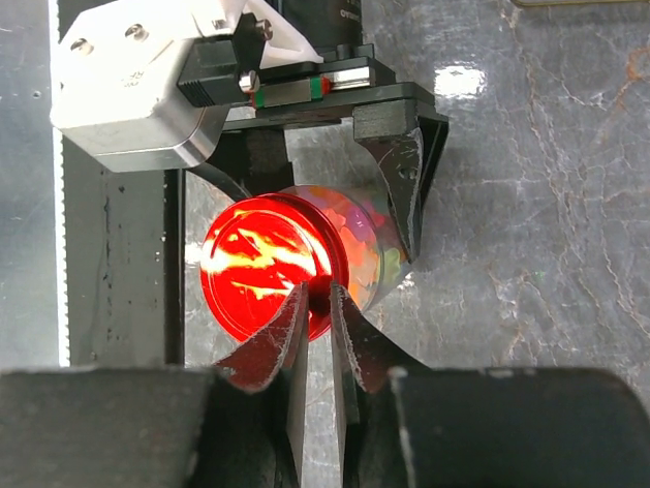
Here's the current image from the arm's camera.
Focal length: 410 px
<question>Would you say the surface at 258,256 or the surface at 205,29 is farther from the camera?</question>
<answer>the surface at 258,256</answer>
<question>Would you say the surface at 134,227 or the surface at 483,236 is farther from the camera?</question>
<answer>the surface at 134,227</answer>
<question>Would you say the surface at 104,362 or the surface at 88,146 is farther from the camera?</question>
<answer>the surface at 104,362</answer>
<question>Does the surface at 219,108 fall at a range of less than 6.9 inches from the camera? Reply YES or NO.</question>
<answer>YES</answer>
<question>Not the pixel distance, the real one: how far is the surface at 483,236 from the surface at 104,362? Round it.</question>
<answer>around 14 inches</answer>
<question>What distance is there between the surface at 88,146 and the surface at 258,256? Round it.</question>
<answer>around 3 inches</answer>
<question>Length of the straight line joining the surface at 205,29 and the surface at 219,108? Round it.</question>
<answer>around 1 inch</answer>
